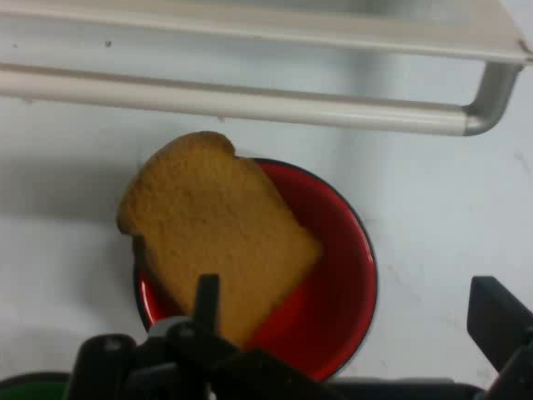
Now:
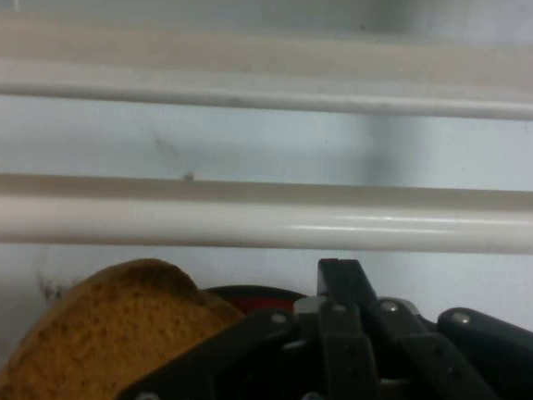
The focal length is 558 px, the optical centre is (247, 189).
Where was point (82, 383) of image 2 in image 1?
[174, 187]
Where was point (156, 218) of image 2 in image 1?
[216, 100]
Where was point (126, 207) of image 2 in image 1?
[201, 94]
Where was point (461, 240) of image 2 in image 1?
[379, 122]
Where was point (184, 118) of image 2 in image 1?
[230, 69]
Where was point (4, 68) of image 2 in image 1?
[149, 18]
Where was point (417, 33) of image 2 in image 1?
[394, 19]
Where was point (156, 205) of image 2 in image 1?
[217, 94]
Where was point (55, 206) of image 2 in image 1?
[166, 92]
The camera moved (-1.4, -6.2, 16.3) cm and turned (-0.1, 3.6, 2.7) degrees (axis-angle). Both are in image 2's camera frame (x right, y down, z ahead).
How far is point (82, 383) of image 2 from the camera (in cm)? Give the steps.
In image 1: (174, 187)
Lens distortion: small
With the camera's turn undone = (174, 187) rotated by (0.1, -3.6, -2.7) degrees = (138, 190)
Shift in y = 190 − 383 = -193 px
Pixels from centre = 190 − 189 = 1 px
Depth = (focal length × move down − pixels from centre × move ahead) / shift = (558 × (-6.2) − 1 × 16.3) / (-193) = (-3459.6 − 16.3) / (-193) = -3475.9 / (-193) = 18.0 cm
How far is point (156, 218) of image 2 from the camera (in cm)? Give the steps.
In image 1: (216, 100)
Lens distortion: small
With the camera's turn undone = (216, 100) rotated by (0.1, -3.6, -2.7) degrees = (176, 101)
Shift in y = 101 − 218 = -117 px
Pixels from centre = 101 − 189 = -88 px
Depth = (focal length × move down − pixels from centre × move ahead) / shift = (558 × (-6.2) − (-88) × 16.3) / (-117) = (-3459.6 − (-1434.4)) / (-117) = -2025.2 / (-117) = 17.3 cm
